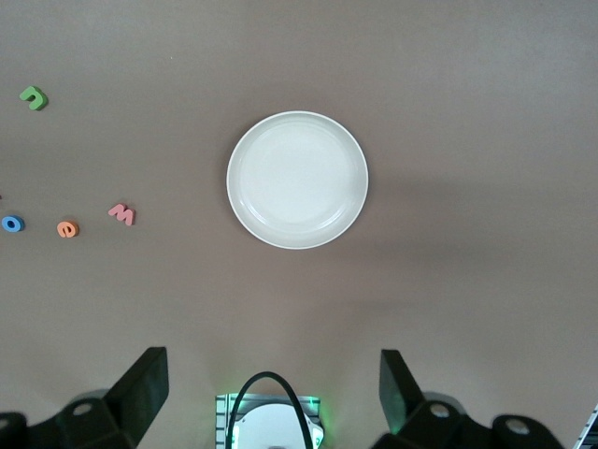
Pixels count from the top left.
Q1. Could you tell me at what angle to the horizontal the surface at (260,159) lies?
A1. ~4°

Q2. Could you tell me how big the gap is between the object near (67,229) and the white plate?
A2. ~23.5 centimeters

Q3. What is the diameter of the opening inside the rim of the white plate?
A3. ~18.8 centimeters

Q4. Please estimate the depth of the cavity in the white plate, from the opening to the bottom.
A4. ~1.7 centimeters

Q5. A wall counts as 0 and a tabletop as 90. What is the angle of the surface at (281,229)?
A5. ~70°

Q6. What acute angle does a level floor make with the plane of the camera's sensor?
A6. ~21°

